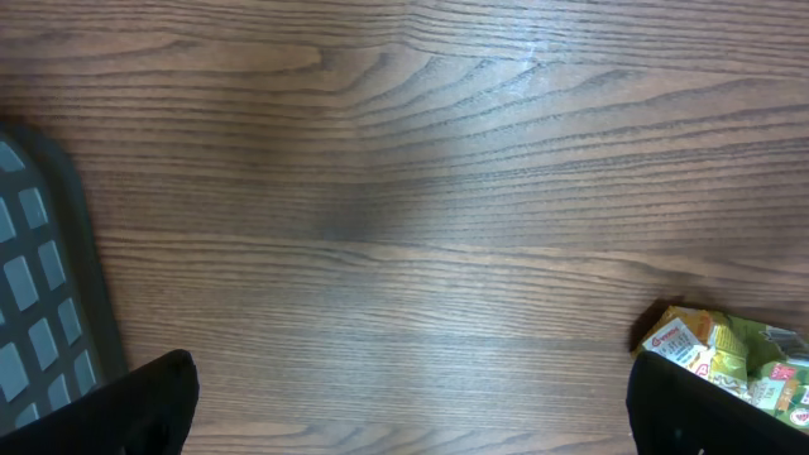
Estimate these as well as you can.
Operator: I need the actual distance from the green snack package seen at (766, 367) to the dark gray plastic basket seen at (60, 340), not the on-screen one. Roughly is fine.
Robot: Measured in 3D, the distance from the green snack package seen at (766, 367) to the dark gray plastic basket seen at (60, 340) is 447 mm.
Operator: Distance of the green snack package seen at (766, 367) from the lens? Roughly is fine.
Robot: The camera sees the green snack package seen at (766, 367) at a depth of 268 mm.
